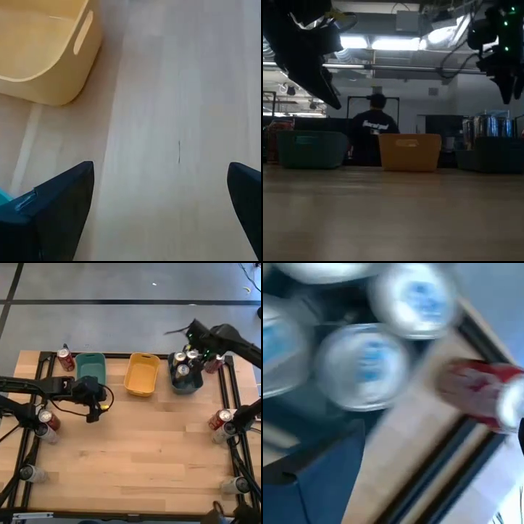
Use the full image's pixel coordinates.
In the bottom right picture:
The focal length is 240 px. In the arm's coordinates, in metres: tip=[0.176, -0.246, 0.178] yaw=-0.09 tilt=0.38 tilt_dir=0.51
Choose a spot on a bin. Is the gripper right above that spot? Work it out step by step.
Bin: at (307, 411)
Going straight down, the gripper lands at: (384, 386)
Error right in the picture ~ -0.087 m
Error up in the picture ~ -0.025 m
Picture right, in the arm's axes = (cos(yaw), sin(yaw)) = (cos(-0.09), sin(-0.09)) = (0.996, -0.090)
Picture up, in the arm's axes = (-sin(yaw), cos(yaw)) = (0.090, 0.996)
Move = error right * picture right + error up * picture up = -0.087 * (0.996, -0.090) + (-0.025) * (0.090, 0.996) = (-0.089, -0.017) m
New position = tip + move = (0.176, -0.246) + (-0.089, -0.017) = (0.087, -0.263) m
Distance to move = sqrt((-0.089)**2 + (-0.017)**2) = 0.091 m
Lined up (within 0.02 m)? 0.091 >= 0.02, so no
